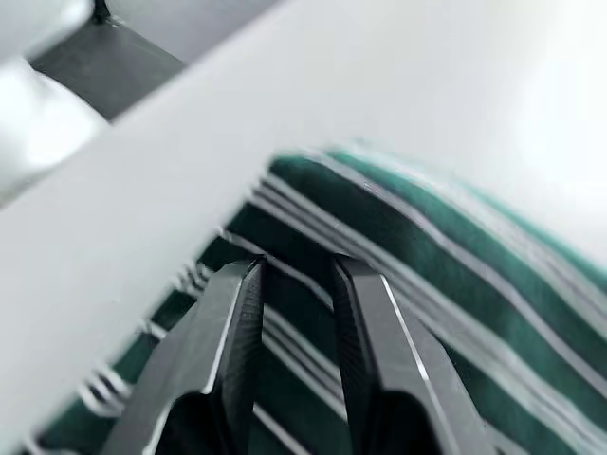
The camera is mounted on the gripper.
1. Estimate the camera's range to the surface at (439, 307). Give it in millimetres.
About 93 mm
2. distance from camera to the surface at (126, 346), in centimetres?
About 9 cm
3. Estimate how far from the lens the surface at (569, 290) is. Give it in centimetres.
About 9 cm
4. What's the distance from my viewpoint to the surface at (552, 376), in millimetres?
About 89 mm
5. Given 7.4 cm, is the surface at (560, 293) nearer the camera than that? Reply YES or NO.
NO
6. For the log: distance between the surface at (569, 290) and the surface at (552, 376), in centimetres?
About 3 cm
